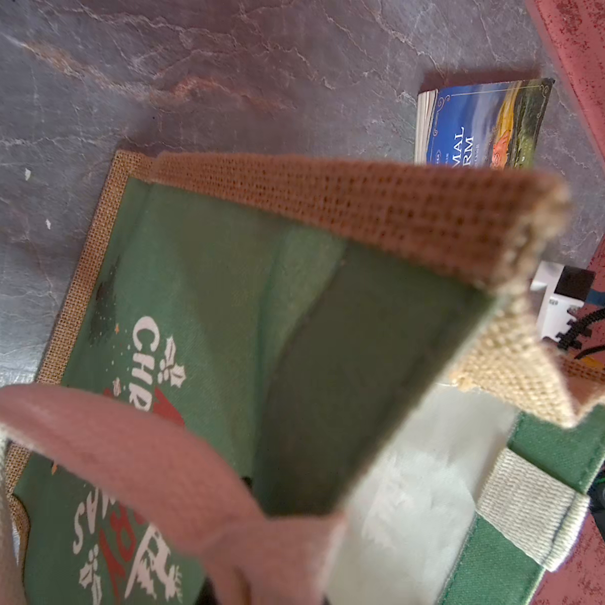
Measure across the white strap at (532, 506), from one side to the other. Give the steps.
Actual size ≈ 4.9 cm
Edges: (511, 541), (551, 476)
Size in the image = √((551 - 511)² + (541 - 476)²) = 76 px
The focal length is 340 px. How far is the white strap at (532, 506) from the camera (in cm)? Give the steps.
Distance = focal length × actual size / size in the image = 340 × 4.9 / 76 = 21.9 cm
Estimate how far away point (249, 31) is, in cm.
24.5
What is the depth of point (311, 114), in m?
0.29
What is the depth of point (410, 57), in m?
0.32
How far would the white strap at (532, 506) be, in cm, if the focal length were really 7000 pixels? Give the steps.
Distance = focal length × actual size / size in the image = 7000 × 4.9 / 76 = 451.3 cm
